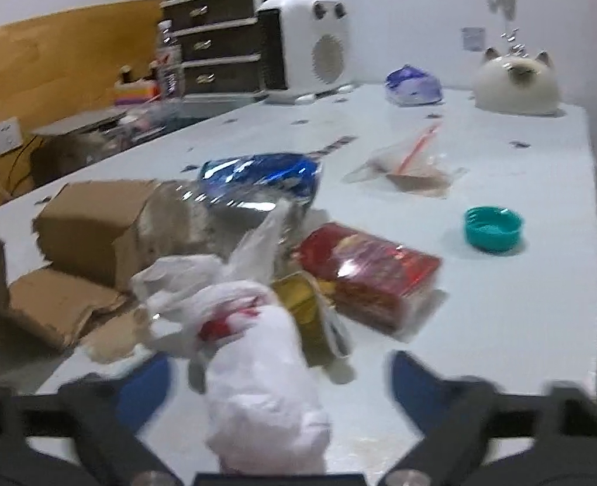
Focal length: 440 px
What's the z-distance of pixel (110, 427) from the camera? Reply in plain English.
Somewhere near 68 mm.
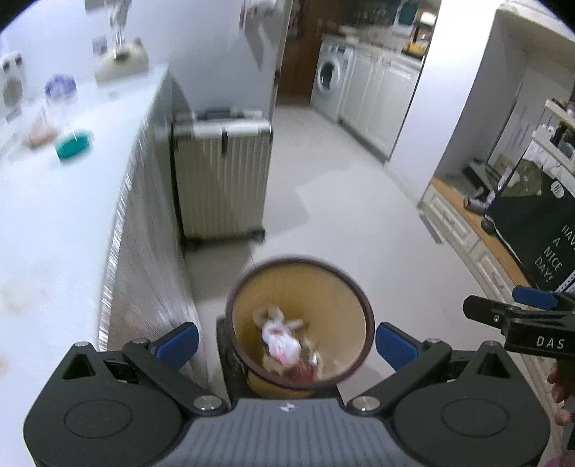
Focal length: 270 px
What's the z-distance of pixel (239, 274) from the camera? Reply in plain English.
Somewhere near 1071 mm.
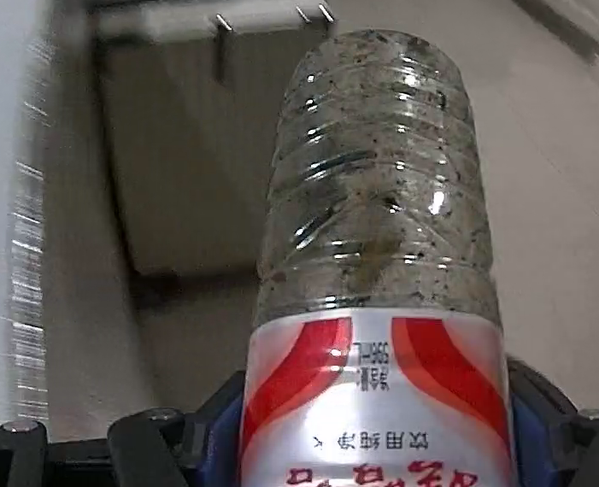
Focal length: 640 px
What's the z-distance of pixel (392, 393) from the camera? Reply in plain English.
Somewhere near 104 mm.
